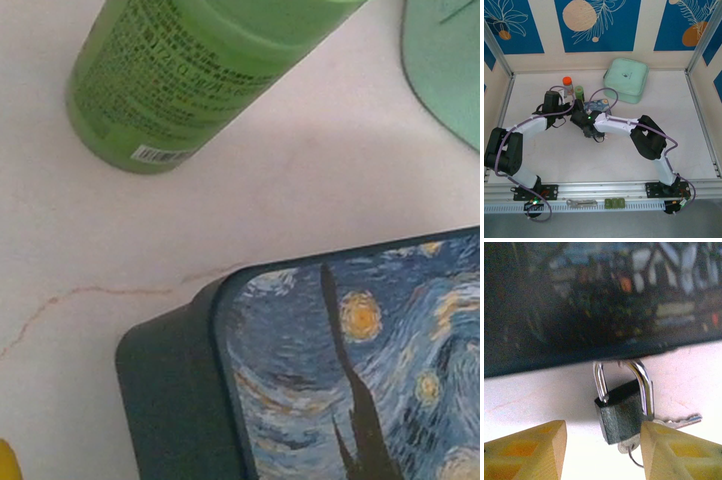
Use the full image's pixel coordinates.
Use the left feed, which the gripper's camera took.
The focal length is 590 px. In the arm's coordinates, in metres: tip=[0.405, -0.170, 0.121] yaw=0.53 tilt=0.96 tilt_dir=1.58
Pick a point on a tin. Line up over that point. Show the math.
Tin: pixel (444, 416)
Where the gripper would land: (205, 468)
Error right in the picture ~ 0.064 m
Error up in the picture ~ 0.011 m
Picture right, in the arm's axes = (cos(yaw), sin(yaw)) = (cos(0.53), sin(0.53)) = (0.863, 0.506)
Picture up, in the arm's axes = (-sin(yaw), cos(yaw)) = (-0.506, 0.863)
Move = error right * picture right + error up * picture up = 0.064 * (0.863, 0.506) + 0.011 * (-0.506, 0.863) = (0.050, 0.042) m
New position = tip + move = (0.405, -0.170) + (0.050, 0.042) = (0.455, -0.128) m
Length of the move = sqrt(0.050**2 + 0.042**2) = 0.065 m
Already lined up (within 0.02 m)? 0.065 >= 0.02, so no
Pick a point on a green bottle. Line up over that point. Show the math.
Green bottle: pixel (219, 20)
Where the gripper would land: (205, 468)
Error right in the picture ~ -0.011 m, after correcting for the viewing angle (in raw pixels, the point is right of the landing spot)
Error up in the picture ~ 0.091 m
Picture right, in the arm's axes = (cos(yaw), sin(yaw)) = (cos(0.53), sin(0.53)) = (0.863, 0.506)
Picture up, in the arm's axes = (-sin(yaw), cos(yaw)) = (-0.506, 0.863)
Move = error right * picture right + error up * picture up = -0.011 * (0.863, 0.506) + 0.091 * (-0.506, 0.863) = (-0.056, 0.073) m
New position = tip + move = (0.405, -0.170) + (-0.056, 0.073) = (0.349, -0.097) m
Length of the move = sqrt((-0.056)**2 + 0.073**2) = 0.092 m
Already lined up (within 0.02 m)? 0.092 >= 0.02, so no
